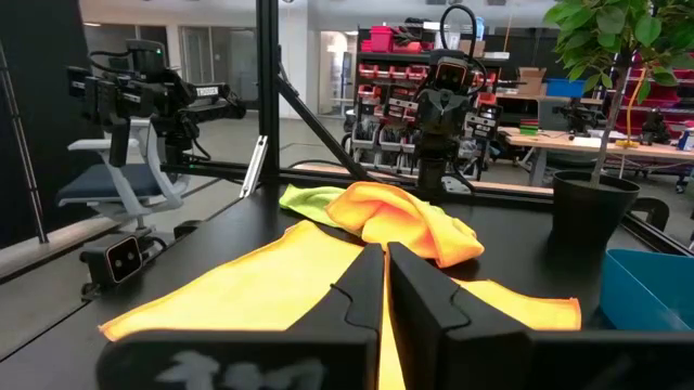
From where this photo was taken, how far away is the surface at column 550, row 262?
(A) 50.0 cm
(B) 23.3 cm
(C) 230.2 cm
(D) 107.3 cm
A
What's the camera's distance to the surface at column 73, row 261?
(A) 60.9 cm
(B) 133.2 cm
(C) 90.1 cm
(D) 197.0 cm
D
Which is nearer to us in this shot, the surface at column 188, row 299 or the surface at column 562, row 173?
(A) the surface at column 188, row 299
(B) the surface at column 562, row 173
A
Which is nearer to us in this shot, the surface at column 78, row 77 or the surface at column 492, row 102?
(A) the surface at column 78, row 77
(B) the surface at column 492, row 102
A
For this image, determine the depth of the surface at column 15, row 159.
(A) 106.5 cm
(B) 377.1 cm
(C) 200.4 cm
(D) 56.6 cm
C
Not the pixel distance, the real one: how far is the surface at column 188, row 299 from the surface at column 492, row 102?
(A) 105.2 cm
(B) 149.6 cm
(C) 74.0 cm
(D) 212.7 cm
D
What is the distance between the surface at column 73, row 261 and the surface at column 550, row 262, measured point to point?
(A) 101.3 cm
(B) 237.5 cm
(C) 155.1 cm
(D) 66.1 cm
B
